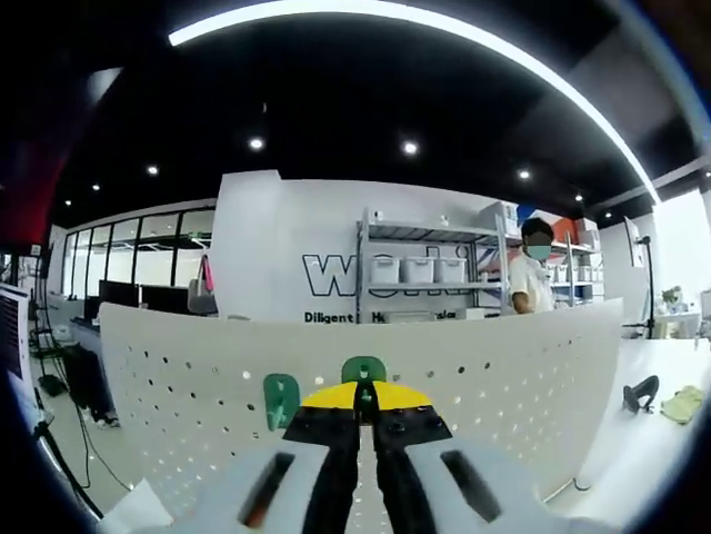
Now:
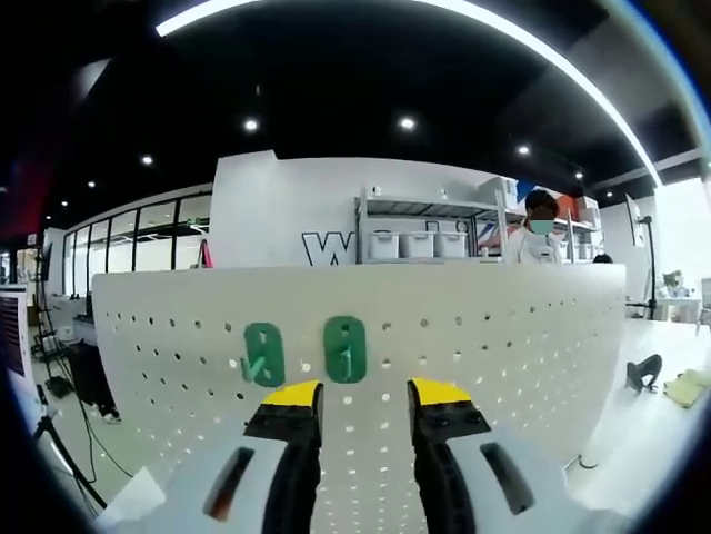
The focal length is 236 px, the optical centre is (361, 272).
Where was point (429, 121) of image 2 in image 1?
[431, 145]
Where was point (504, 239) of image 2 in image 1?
[504, 264]
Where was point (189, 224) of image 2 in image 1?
[191, 237]
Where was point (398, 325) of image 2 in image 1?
[406, 377]
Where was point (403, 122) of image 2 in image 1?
[406, 147]
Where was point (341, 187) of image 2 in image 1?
[343, 210]
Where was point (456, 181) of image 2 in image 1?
[456, 207]
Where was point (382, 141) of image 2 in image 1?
[384, 165]
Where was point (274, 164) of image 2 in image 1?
[278, 184]
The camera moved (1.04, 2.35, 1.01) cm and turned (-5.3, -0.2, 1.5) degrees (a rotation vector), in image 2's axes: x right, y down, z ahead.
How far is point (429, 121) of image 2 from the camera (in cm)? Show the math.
Match in image 1: (431, 145)
Lens distortion: too large to triangulate
Depth by eye: about 223.6 cm
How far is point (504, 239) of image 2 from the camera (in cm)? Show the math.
Match in image 1: (504, 264)
Lens distortion: too large to triangulate
Depth by eye: about 211.0 cm
